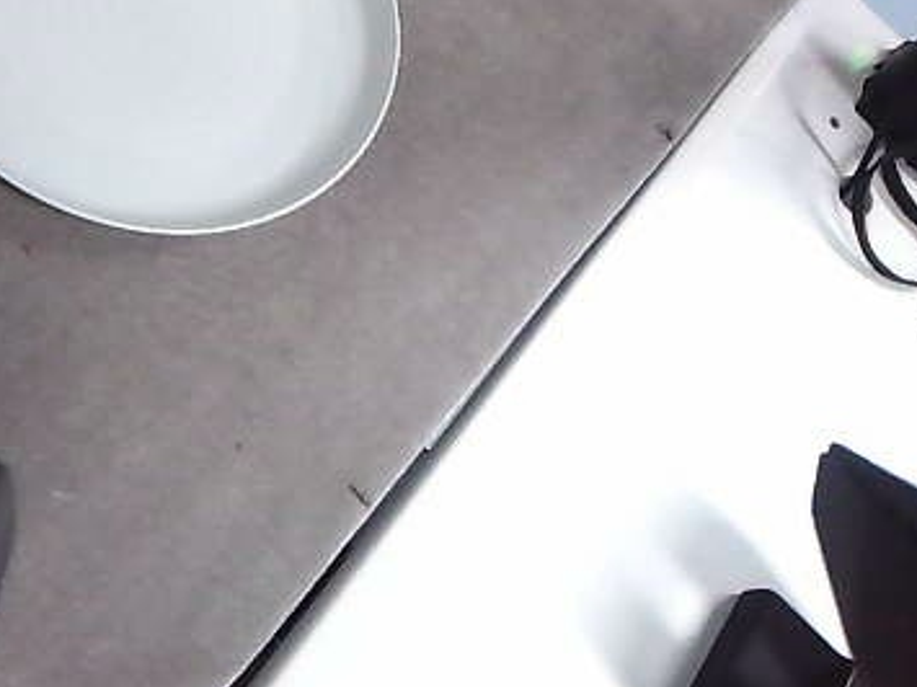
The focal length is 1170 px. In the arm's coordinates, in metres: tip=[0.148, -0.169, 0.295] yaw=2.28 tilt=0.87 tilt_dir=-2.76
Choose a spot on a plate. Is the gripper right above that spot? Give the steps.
Plate: at (143, 3)
Going straight down, the gripper lands at: (99, 673)
Error right in the image: about -0.013 m (measured parallel to the ground, though from here the point appears right of the landing spot)
Error up in the image: about 0.229 m
Image right, in the arm's axes = (cos(yaw), sin(yaw)) = (cos(2.28), sin(2.28)) = (-0.651, 0.759)
Image up, in the arm's axes = (-sin(yaw), cos(yaw)) = (-0.759, -0.651)
Move = error right * image right + error up * image up = -0.013 * (-0.651, 0.759) + 0.229 * (-0.759, -0.651) = (-0.165, -0.159) m
New position = tip + move = (0.148, -0.169) + (-0.165, -0.159) = (-0.017, -0.328) m
Distance to move = sqrt((-0.165)^2 + (-0.159)^2) = 0.229 m
Lined up (within 0.02 m)? 0.229 >= 0.02, so no
